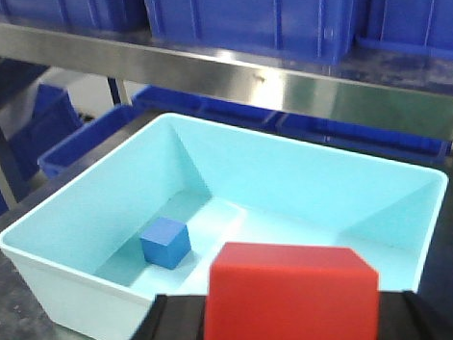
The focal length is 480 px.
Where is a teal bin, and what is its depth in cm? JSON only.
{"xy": [398, 187], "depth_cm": 46.8}
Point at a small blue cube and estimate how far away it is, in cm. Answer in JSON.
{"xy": [164, 244], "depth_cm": 46.6}
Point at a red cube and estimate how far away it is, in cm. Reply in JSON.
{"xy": [291, 337], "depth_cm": 9.5}
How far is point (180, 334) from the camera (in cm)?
9.5
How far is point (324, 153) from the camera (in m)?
0.478
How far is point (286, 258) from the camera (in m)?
0.098
